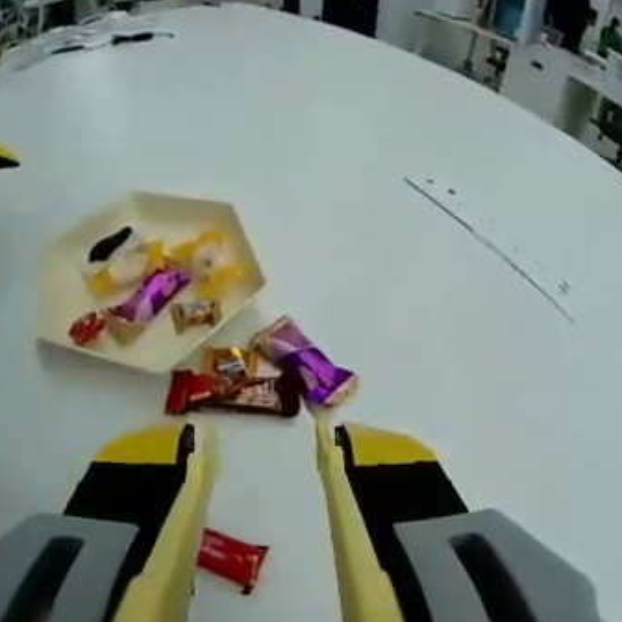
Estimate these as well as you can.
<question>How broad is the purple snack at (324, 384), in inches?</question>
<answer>1.4 inches</answer>
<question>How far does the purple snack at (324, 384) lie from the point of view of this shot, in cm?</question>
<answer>28.0 centimeters</answer>
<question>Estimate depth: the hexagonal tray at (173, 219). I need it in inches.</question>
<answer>16.2 inches</answer>
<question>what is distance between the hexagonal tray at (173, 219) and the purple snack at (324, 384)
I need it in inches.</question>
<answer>9.3 inches</answer>
